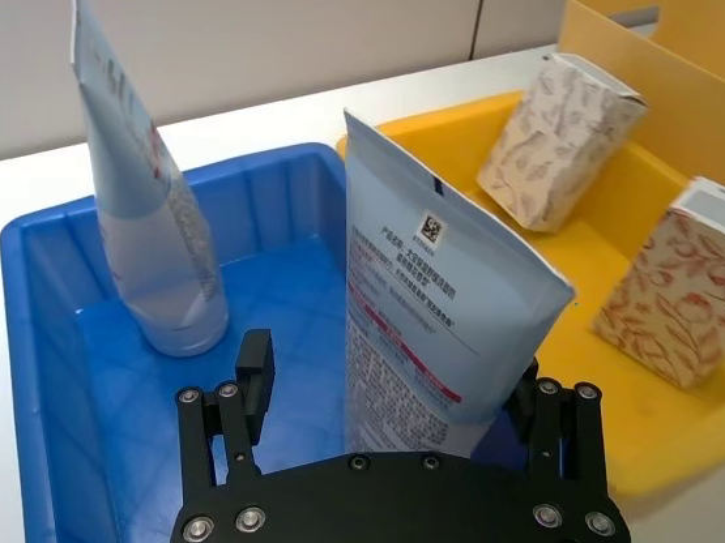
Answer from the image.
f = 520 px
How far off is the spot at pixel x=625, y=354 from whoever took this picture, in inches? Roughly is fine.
about 11 in
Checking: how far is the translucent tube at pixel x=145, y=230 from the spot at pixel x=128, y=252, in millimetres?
about 16 mm
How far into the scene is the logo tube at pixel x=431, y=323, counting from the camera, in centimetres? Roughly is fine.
about 14 cm
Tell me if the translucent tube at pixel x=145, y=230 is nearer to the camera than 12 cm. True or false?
false
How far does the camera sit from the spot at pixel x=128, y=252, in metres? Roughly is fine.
about 0.21 m
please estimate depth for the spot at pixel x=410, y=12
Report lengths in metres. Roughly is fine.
about 0.44 m
